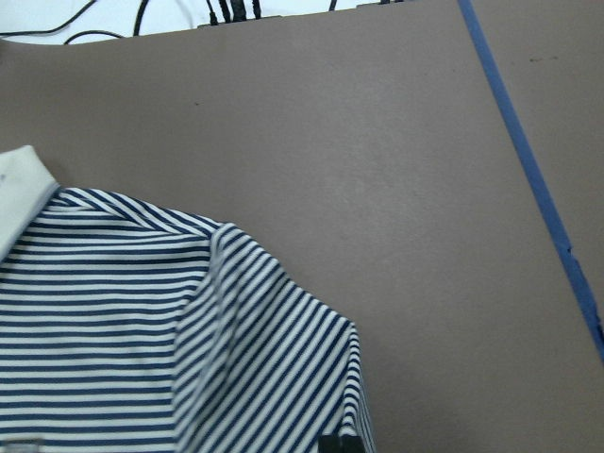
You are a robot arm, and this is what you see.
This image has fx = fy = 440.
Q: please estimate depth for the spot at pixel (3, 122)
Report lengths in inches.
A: 12.6 inches, roughly.
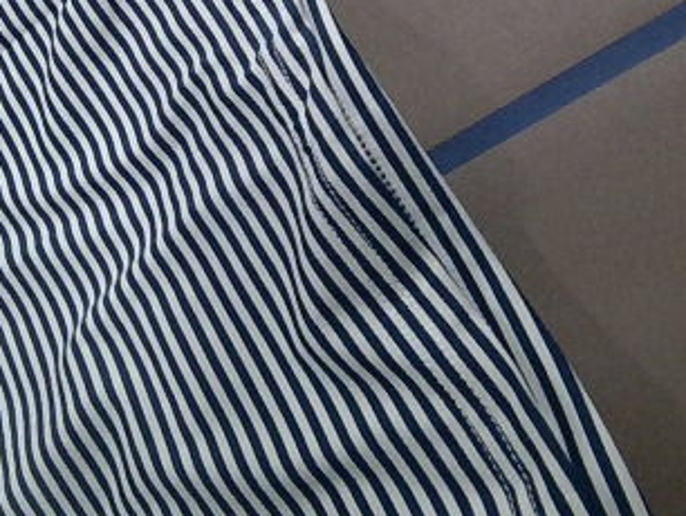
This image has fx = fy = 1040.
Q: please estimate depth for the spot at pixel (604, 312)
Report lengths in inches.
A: 11.8 inches, roughly.
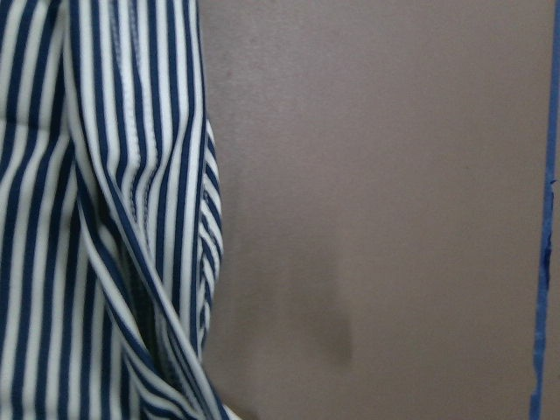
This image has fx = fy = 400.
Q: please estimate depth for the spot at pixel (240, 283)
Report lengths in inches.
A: 6.4 inches, roughly.
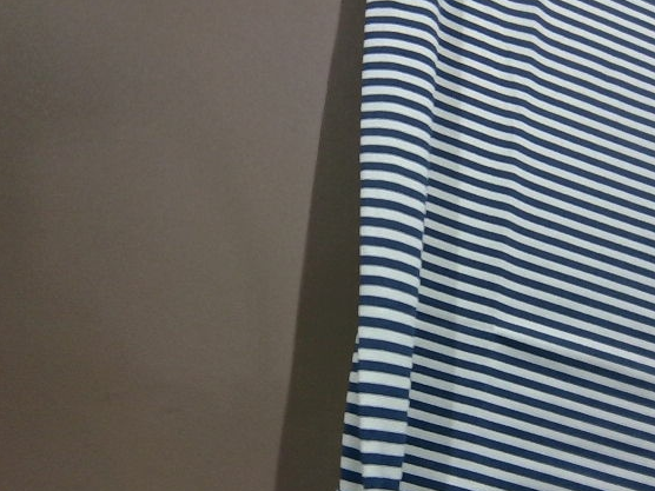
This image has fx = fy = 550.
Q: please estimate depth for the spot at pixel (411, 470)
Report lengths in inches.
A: 7.2 inches, roughly.
